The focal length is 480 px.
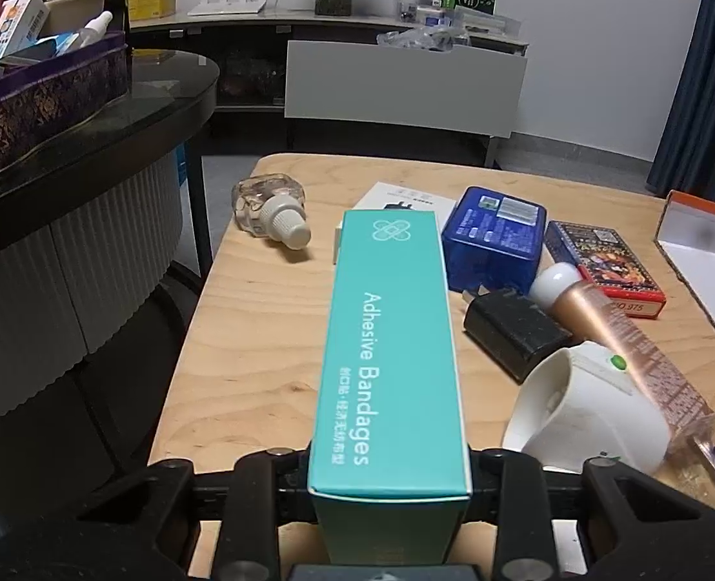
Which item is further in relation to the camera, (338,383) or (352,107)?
(352,107)

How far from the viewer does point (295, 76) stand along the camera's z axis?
1.09m

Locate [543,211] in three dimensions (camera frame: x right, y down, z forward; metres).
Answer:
(0.123, -0.054, 0.302)

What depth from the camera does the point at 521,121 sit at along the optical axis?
1.62 m

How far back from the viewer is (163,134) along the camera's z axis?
0.34 meters

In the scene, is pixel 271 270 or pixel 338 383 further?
pixel 271 270

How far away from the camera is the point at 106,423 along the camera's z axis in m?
0.46

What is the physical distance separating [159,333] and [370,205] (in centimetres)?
56.1

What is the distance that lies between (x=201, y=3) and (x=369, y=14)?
537mm

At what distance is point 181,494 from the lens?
0.08 metres

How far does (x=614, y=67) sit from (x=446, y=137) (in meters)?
0.69

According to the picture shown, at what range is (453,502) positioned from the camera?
0.257ft

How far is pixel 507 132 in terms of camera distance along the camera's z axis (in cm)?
118.1

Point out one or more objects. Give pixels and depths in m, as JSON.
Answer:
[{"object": "long low media console", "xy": [324, 24], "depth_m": 1.111}, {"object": "light wooden table", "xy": [259, 345], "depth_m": 0.227}, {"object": "white four-antenna router", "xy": [229, 8], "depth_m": 1.244}]

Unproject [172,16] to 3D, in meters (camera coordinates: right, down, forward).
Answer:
(-0.559, -0.823, 1.197)

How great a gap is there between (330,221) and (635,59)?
1673 millimetres

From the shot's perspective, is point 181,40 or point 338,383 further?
point 181,40

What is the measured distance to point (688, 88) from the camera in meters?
1.27
